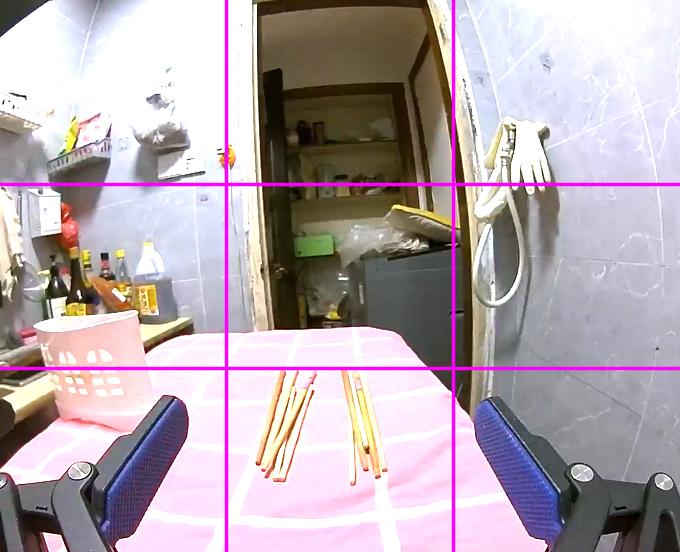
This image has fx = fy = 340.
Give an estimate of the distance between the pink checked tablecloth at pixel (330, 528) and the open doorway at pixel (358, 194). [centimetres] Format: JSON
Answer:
{"answer_cm": 226.4}
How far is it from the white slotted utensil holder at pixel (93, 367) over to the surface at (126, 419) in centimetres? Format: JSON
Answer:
{"answer_cm": 7.0}
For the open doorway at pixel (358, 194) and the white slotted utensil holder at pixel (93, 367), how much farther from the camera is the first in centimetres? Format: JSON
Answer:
{"answer_cm": 201.5}
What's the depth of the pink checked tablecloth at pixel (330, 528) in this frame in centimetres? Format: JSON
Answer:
{"answer_cm": 17.4}
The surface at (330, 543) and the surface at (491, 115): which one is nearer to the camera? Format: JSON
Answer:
{"answer": "surface at (330, 543)"}
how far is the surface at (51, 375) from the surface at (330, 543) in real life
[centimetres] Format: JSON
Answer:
{"answer_cm": 40.3}
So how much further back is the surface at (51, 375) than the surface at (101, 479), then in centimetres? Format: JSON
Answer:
{"answer_cm": 25.8}
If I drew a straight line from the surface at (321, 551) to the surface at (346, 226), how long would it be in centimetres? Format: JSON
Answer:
{"answer_cm": 227.0}
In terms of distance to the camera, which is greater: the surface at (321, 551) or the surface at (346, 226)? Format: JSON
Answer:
{"answer": "surface at (346, 226)"}
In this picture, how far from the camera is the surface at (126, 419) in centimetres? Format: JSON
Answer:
{"answer_cm": 30.9}
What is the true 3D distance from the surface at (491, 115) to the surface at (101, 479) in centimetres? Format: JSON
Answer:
{"answer_cm": 125.1}
